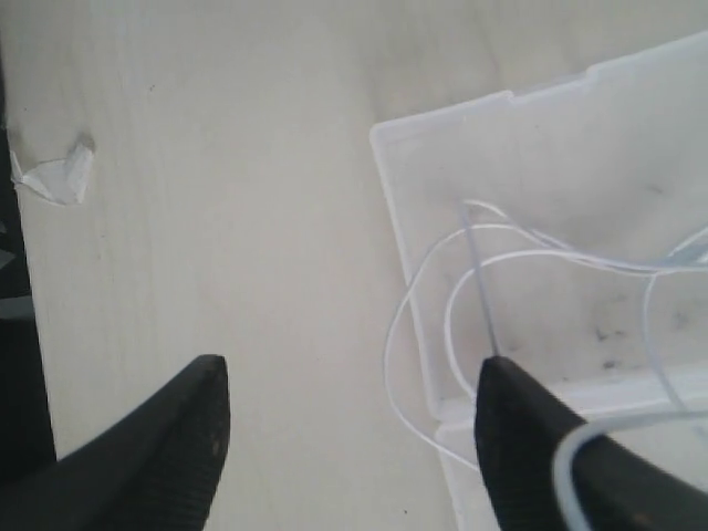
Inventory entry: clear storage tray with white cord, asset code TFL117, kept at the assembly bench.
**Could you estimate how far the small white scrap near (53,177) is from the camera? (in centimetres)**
22.5 centimeters.

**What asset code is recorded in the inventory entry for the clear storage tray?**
The recorded asset code is TFL117.

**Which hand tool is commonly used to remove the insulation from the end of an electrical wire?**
A wire stripper

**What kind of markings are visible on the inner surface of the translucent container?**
Small dark smudges

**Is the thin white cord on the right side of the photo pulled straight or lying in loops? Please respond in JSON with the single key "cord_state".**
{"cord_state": "lying in loops"}

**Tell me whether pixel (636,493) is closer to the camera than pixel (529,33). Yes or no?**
Yes.

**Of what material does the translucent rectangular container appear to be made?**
Translucent plastic

